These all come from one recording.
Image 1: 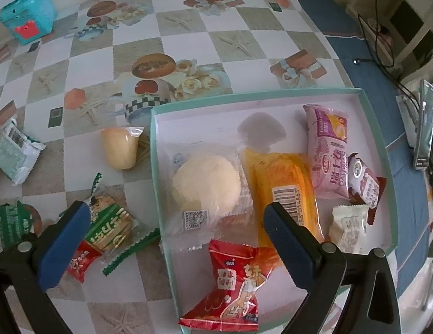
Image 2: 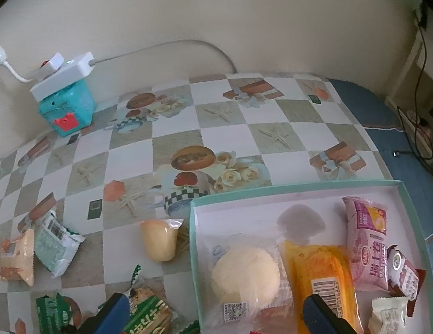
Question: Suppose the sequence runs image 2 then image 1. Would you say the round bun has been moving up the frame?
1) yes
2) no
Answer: 1) yes

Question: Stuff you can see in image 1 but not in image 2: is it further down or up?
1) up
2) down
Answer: 2) down

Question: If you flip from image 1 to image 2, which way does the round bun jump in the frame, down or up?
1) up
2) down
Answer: 2) down

